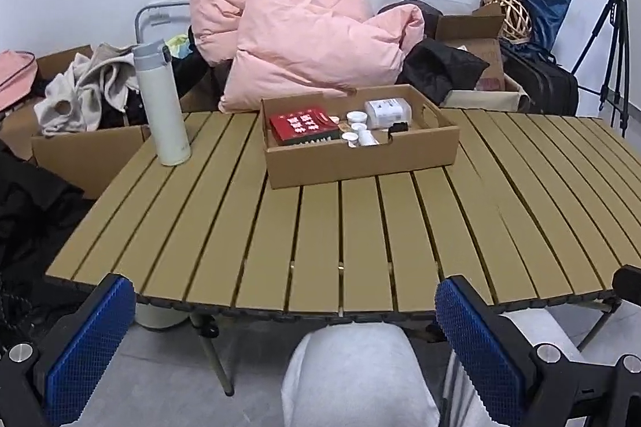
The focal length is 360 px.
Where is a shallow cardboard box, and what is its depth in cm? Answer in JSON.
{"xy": [429, 144], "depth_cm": 52.1}
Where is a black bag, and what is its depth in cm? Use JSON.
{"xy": [551, 86], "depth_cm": 68.0}
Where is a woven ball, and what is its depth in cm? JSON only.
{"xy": [516, 29], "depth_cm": 95.1}
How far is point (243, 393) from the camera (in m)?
0.709
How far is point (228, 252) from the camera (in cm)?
43.7
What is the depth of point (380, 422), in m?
0.237
